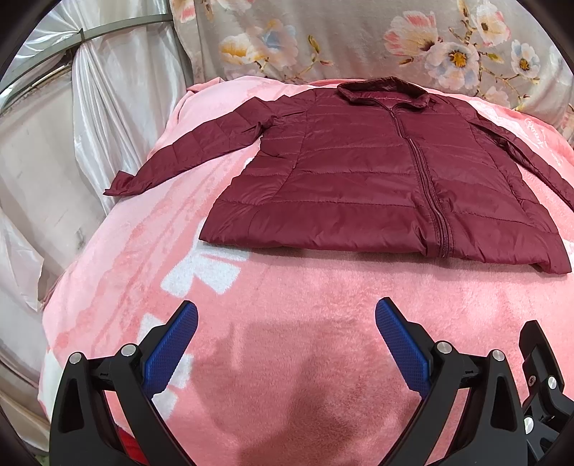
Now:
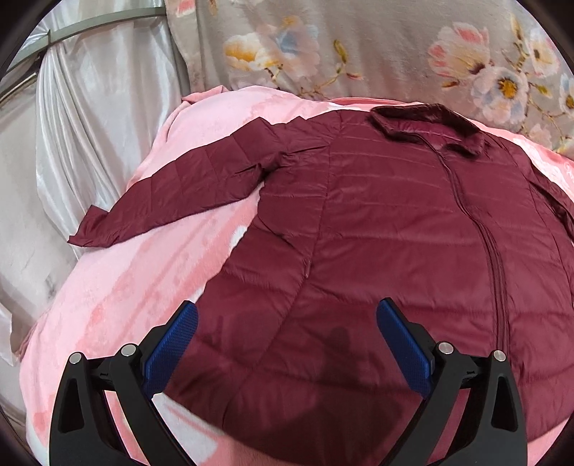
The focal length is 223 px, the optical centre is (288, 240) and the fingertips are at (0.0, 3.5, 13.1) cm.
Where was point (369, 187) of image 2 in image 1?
[333, 130]
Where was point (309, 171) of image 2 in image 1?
[293, 126]
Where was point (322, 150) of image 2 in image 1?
[302, 114]
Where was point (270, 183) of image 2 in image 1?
[267, 134]
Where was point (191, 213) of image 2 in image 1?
[212, 157]
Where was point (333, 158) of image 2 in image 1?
[309, 118]
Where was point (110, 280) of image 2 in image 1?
[148, 209]
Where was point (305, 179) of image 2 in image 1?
[290, 129]
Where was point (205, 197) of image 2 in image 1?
[221, 148]
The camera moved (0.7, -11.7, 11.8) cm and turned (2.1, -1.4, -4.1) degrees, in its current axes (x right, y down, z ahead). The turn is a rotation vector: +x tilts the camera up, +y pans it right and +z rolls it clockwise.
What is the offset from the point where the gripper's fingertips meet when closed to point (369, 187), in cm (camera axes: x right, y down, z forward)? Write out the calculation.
In image 1: (333, 130)
Lens distortion: too large to triangulate
Depth ≈ 25.1 cm
Right of the camera ≈ 9.9 cm
Down from the camera ≈ -6.4 cm
From the fingertips = (right, down, depth) - fingertips = (9.9, -6.4, 25.1) - (0.0, 3.5, 13.1) = (9.9, -9.9, 12.0) cm
Between the fingers? no
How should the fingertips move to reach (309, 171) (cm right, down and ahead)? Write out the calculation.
In image 1: (293, 126)
Lens distortion: too large to triangulate
Depth ≈ 28.9 cm
Right of the camera ≈ 2.9 cm
Down from the camera ≈ -9.2 cm
From the fingertips = (right, down, depth) - fingertips = (2.9, -9.2, 28.9) - (0.0, 3.5, 13.1) = (2.9, -12.7, 15.8) cm
Between the fingers? no
